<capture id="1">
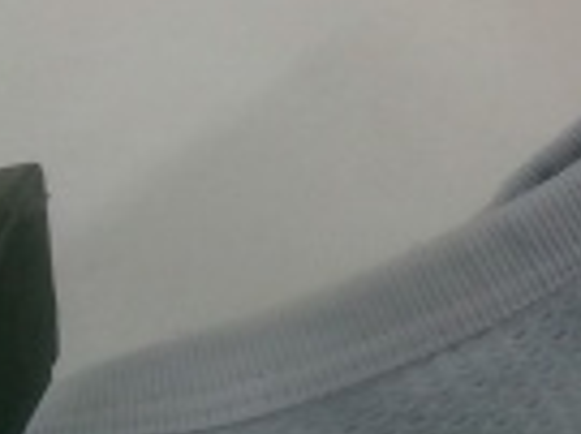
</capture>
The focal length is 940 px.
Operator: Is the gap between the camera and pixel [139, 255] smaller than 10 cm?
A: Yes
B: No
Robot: B
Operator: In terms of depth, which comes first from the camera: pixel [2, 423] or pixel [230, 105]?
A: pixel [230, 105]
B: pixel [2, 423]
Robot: B
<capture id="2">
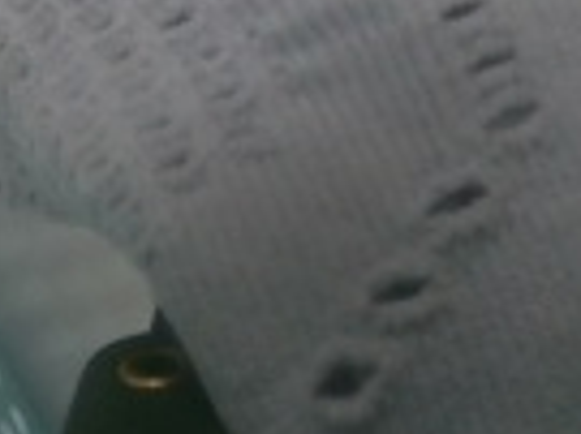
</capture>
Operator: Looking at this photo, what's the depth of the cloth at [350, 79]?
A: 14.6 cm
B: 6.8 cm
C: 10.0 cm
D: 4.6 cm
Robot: B
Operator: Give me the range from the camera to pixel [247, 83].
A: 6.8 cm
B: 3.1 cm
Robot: A
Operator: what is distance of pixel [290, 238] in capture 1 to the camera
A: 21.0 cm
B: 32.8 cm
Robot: A
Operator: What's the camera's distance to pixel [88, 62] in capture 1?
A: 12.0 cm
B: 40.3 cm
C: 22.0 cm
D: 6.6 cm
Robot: C
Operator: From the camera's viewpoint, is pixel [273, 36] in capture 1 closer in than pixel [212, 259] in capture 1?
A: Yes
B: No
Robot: B
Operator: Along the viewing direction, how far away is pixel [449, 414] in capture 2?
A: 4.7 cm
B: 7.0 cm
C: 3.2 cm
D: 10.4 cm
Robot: B
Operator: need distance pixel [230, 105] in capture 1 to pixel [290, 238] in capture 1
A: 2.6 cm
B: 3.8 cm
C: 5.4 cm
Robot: B
